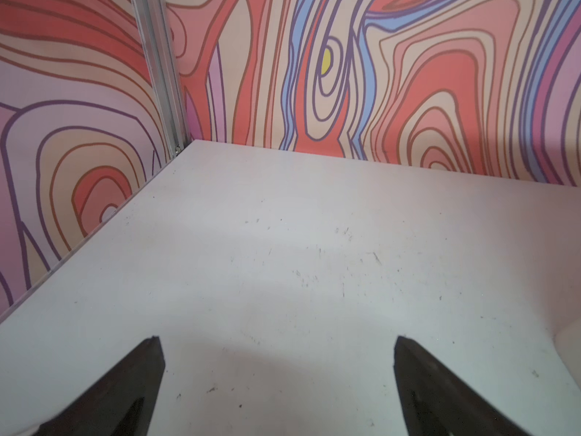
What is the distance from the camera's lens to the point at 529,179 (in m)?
0.438

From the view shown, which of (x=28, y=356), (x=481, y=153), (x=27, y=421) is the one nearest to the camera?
(x=27, y=421)

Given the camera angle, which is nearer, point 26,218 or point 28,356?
point 28,356

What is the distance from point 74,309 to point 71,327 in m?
0.016

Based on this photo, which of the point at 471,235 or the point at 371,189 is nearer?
the point at 471,235

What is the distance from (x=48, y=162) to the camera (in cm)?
25.9

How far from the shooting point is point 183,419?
0.155 m

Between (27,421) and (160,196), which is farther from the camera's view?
(160,196)

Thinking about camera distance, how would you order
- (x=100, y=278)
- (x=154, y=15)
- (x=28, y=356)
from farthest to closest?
(x=154, y=15) > (x=100, y=278) > (x=28, y=356)

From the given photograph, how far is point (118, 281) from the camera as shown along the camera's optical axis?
0.727 feet

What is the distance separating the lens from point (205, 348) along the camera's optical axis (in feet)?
0.613

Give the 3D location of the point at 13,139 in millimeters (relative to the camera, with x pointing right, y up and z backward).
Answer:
(-272, 72, -224)

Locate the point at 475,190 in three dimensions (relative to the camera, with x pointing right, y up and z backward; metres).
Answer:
(0.268, 0.039, -0.375)

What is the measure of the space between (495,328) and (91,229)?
18.43 inches

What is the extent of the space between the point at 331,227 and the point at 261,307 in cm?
12.6

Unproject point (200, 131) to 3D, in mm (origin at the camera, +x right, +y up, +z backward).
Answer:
(-181, 162, -479)

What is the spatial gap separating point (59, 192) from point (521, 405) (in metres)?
0.466

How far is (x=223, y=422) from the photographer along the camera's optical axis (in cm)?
15.6

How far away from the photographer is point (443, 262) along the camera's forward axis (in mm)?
268

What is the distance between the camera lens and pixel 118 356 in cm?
17.7

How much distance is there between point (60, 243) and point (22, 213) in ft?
0.184

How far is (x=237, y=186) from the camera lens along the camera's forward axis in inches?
13.61

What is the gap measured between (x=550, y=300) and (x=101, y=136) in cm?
53.5
